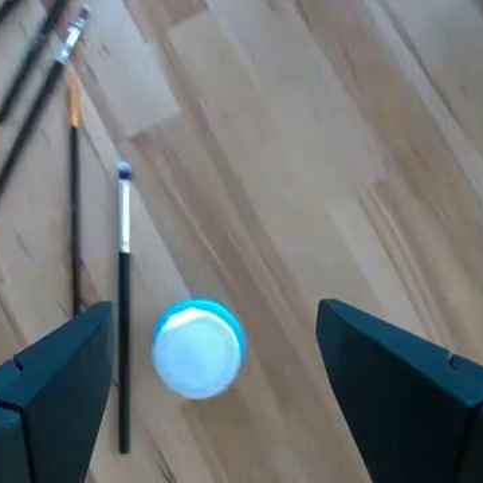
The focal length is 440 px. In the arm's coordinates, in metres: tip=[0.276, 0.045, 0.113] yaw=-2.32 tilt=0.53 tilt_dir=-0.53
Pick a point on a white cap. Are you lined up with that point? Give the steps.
White cap: pixel (208, 334)
Going straight down, the gripper lands at: (229, 313)
Gap right in the image ≈ -0.008 m
Gap up in the image ≈ -0.007 m
Image right, in the arm's axes = (cos(yaw), sin(yaw)) = (cos(-2.32), sin(-2.32)) = (-0.681, -0.732)
Image up, in the arm's axes = (-sin(yaw), cos(yaw)) = (0.732, -0.681)
Move = gap right × image right + gap up × image up = -0.008 × (-0.681, -0.732) + (-0.007) × (0.732, -0.681) = (0.000, 0.011) m
New position = tip + move = (0.276, 0.045) + (0.000, 0.011) = (0.276, 0.056) m
Distance to move = √(0.000² + 0.011²) = 0.011 m
Lined up (within 0.02 m)? 0.011 < 0.02, so yes
